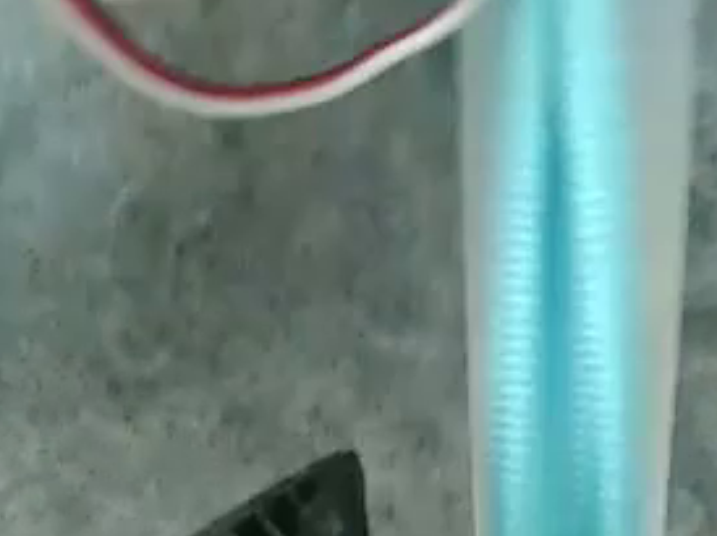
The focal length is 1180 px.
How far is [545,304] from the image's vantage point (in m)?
0.126

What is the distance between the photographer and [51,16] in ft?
0.748

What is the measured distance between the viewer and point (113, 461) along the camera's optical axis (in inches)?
9.56

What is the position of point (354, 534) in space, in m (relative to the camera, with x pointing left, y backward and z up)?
(0.000, -0.127, -0.029)

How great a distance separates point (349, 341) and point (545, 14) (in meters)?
0.122

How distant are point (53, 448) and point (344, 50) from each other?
9.8 centimetres

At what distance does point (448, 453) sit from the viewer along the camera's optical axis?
24.0 centimetres

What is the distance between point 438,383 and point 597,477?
0.369 ft

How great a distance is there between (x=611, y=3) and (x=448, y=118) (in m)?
0.106

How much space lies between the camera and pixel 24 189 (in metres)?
0.233

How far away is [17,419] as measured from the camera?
24.1 centimetres

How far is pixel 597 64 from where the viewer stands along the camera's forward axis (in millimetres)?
124

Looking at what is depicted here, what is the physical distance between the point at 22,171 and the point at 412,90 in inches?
2.98

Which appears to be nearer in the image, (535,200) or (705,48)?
(535,200)

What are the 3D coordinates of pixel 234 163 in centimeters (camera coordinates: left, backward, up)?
(2.4, -23.2, 2.0)

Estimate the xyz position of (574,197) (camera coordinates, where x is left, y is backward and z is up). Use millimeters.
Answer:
(-23, -125, 8)

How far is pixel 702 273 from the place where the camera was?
0.234 m

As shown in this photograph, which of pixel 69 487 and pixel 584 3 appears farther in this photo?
pixel 69 487

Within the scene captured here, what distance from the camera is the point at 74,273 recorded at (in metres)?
0.236
